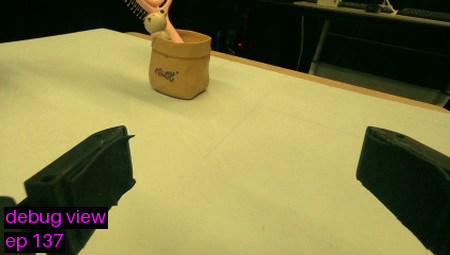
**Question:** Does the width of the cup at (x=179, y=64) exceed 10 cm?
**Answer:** no

